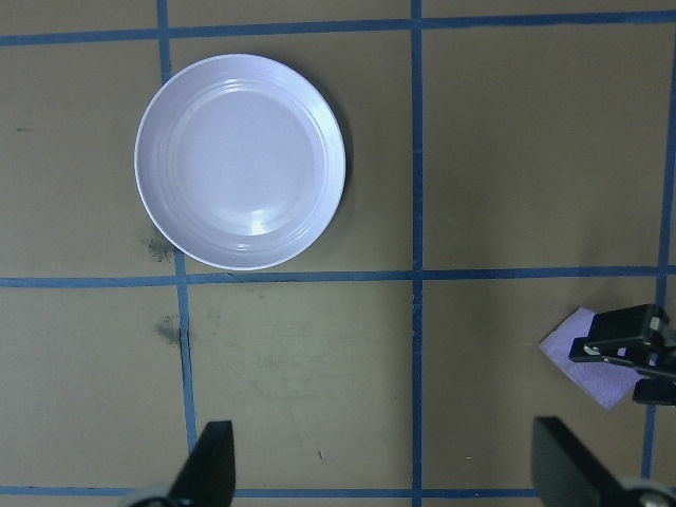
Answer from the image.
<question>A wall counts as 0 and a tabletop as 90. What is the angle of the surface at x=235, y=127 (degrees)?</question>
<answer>87 degrees</answer>
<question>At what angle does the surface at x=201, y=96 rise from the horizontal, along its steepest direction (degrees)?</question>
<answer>26 degrees</answer>
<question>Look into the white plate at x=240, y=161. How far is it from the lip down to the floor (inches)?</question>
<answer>0.8 inches</answer>
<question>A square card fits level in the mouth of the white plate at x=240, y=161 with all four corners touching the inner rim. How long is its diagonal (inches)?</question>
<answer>7.4 inches</answer>
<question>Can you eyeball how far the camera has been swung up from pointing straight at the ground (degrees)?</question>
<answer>9 degrees</answer>
